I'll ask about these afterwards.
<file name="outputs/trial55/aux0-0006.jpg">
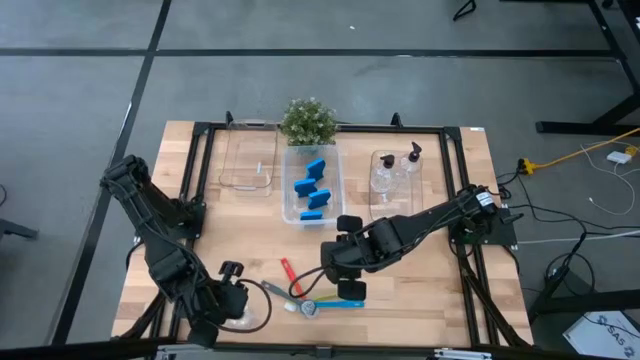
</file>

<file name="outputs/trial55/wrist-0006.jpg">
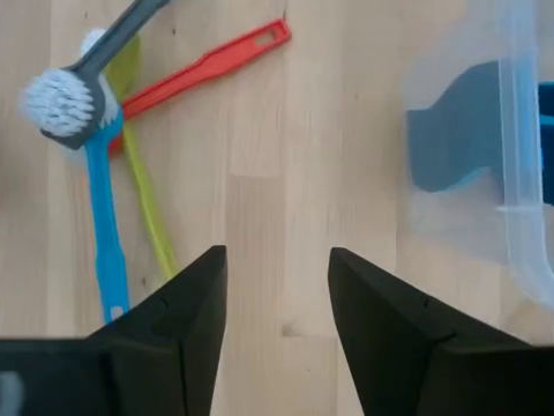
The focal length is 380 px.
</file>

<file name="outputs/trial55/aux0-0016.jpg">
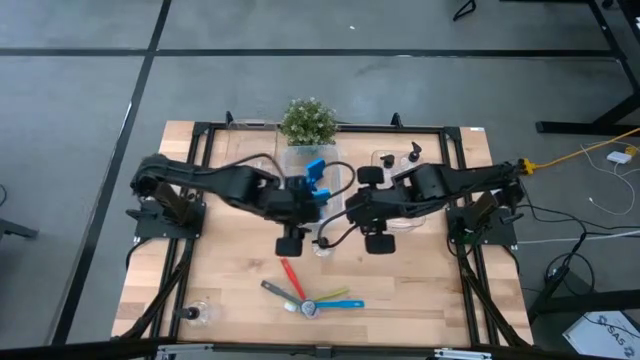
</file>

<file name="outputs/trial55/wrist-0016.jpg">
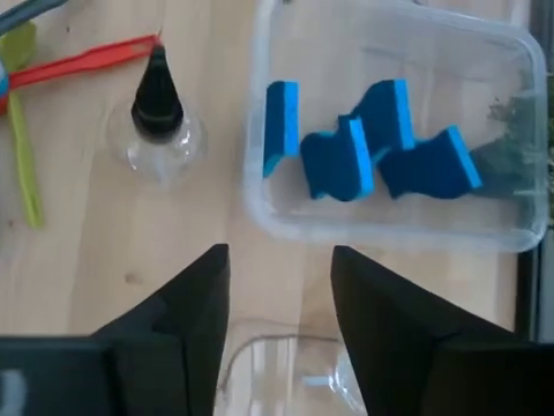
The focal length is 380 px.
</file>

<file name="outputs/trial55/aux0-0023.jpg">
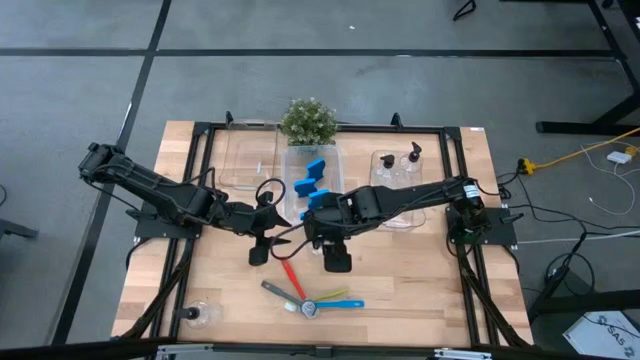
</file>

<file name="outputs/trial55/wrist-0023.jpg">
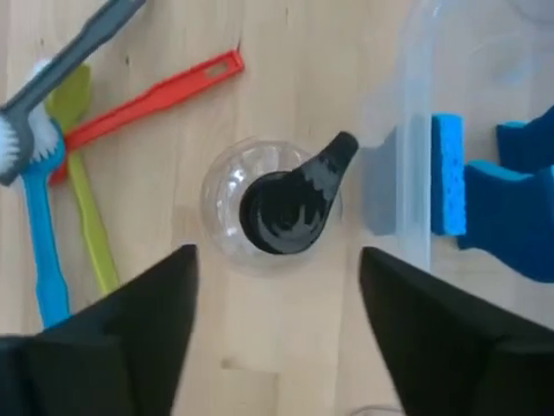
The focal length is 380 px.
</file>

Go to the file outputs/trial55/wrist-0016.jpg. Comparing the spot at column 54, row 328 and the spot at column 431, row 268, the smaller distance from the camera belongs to the spot at column 54, row 328.
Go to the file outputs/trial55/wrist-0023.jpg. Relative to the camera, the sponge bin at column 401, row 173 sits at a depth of 16 cm.
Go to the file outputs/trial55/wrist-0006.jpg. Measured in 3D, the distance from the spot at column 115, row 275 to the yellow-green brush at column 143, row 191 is 6 cm.
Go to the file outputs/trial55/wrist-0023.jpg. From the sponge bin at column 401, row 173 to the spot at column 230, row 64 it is 19 cm.
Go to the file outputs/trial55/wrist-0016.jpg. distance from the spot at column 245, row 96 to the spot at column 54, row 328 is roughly 30 cm
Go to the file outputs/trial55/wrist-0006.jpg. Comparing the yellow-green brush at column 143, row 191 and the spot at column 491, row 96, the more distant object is the yellow-green brush at column 143, row 191.
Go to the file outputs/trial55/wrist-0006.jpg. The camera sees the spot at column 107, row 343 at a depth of 4 cm.
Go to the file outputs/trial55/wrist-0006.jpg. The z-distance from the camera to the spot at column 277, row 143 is 31 cm.
